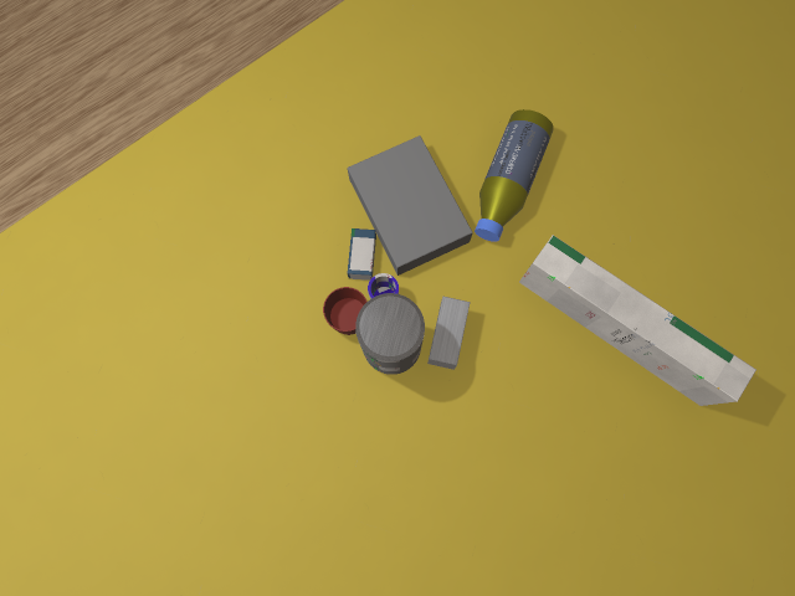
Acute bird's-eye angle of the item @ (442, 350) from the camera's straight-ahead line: 14 degrees
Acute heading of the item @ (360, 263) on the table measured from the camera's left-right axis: 86 degrees
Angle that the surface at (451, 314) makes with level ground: 0 degrees
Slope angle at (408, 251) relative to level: 0 degrees
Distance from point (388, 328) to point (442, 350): 9.9 centimetres
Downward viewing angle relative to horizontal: 76 degrees
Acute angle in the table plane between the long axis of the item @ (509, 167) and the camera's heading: 24 degrees
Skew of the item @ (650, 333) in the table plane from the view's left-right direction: 36 degrees
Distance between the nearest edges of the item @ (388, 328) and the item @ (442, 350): 1.1 centimetres
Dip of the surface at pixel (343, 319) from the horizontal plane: 0 degrees
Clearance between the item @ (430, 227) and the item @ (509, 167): 0.5 centimetres
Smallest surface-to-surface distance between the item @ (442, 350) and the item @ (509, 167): 8.4 centimetres
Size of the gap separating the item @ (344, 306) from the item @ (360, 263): 2.1 centimetres
